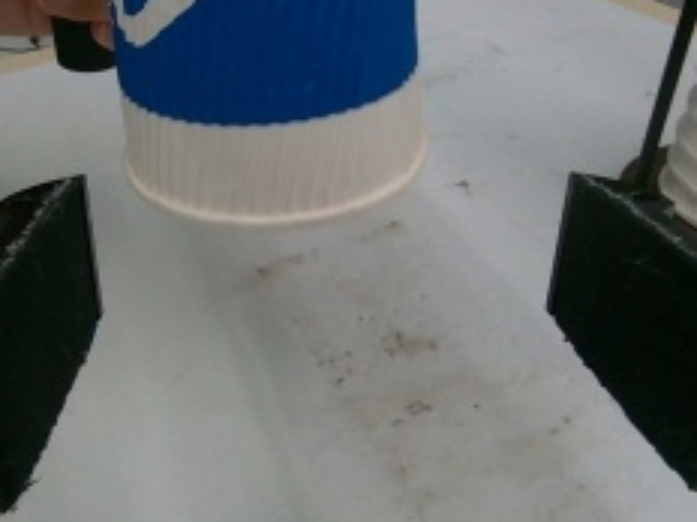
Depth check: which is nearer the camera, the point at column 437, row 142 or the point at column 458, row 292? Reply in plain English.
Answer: The point at column 458, row 292 is closer.
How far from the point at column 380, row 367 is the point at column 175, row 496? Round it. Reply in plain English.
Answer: I get 9 centimetres.
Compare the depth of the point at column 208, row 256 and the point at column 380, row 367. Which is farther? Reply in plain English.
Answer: My answer is the point at column 208, row 256.
